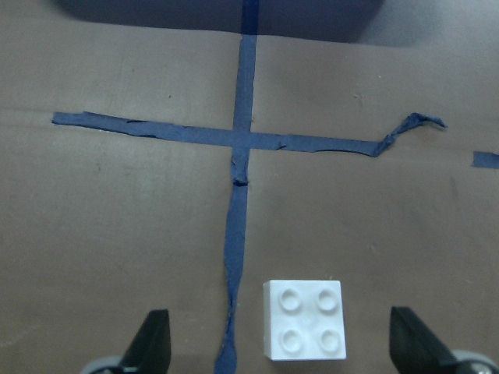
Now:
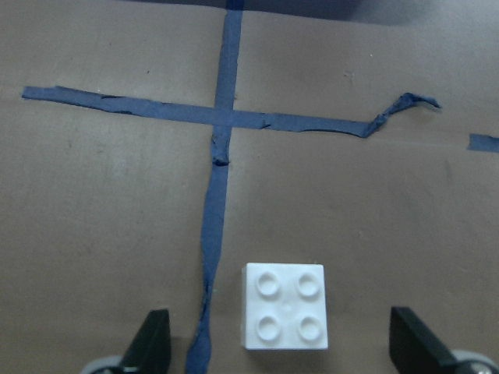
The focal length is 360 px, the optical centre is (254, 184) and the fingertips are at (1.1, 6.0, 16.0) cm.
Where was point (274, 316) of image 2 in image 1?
[297, 330]
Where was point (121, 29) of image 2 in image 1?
[142, 56]
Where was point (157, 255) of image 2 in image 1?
[184, 273]
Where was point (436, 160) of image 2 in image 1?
[442, 178]
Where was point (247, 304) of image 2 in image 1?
[271, 318]
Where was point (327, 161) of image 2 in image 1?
[340, 180]
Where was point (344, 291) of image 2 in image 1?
[358, 303]
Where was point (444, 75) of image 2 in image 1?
[448, 95]
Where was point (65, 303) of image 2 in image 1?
[101, 318]
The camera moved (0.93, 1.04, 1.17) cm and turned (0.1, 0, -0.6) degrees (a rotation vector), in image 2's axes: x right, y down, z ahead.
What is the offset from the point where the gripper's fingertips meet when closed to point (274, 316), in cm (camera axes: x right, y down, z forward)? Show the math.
In image 1: (297, 330)
Lens distortion: small
With the camera's turn undone = (297, 330) rotated by (-0.1, 0, 0.6) degrees = (295, 331)
Parallax in x = 295 - 274 = 21 px
Pixels from centre = 295 - 254 = 41 px
Depth = (focal length × move right - pixels from centre × move ahead) / parallax = (360 × 0.93 - 41 × 1.17) / 21 = (334.8 - 47.97) / 21 = 286.83 / 21 = 13.7 cm
Right of the camera = (x - centre x) × depth / focal length = (274 - 254) × 13.7 / 360 = 0.8 cm
Down from the camera = (y - centre y) × depth / focal length = (316 - 184) × 13.7 / 360 = 5.0 cm
From the fingertips = (right, down, depth) - fingertips = (0.8, 5.0, 13.7) - (1.1, 6.0, 16.0) = (-0.3, -1.0, -2.3) cm
Would the fingertips close on that exact spot? maybe
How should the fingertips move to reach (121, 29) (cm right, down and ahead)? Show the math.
In image 1: (142, 56)
Lens distortion: small
With the camera's turn undone = (142, 56) rotated by (-0.1, 0, 0.6) degrees = (143, 56)
Parallax in y = 56 - 29 = 27 px
Pixels from centre = 56 - 184 = -128 px
Depth = (focal length × move down - pixels from centre × move ahead) / parallax = (360 × 1.04 - (-128) × 1.17) / 27 = (374.4 - (-149.76)) / 27 = 524.16 / 27 = 19.4 cm
Right of the camera = (x - centre x) × depth / focal length = (121 - 254) × 19.4 / 360 = -7.2 cm
Down from the camera = (y - centre y) × depth / focal length = (29 - 184) × 19.4 / 360 = -8.4 cm
From the fingertips = (right, down, depth) - fingertips = (-7.2, -8.4, 19.4) - (1.1, 6.0, 16.0) = (-8.3, -14.4, 3.4) cm
Would the fingertips close on that exact spot? no
